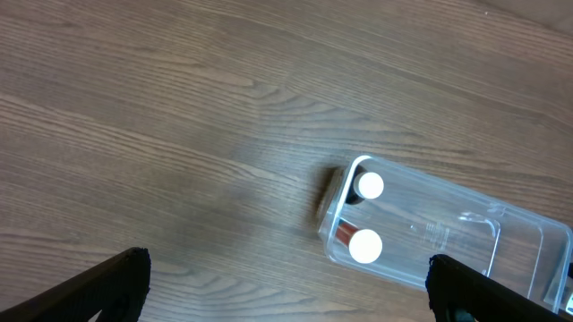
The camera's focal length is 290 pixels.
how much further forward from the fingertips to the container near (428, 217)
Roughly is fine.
approximately 298 mm
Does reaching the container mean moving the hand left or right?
right
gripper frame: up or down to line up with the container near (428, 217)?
down
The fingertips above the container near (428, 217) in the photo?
no
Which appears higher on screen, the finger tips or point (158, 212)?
point (158, 212)
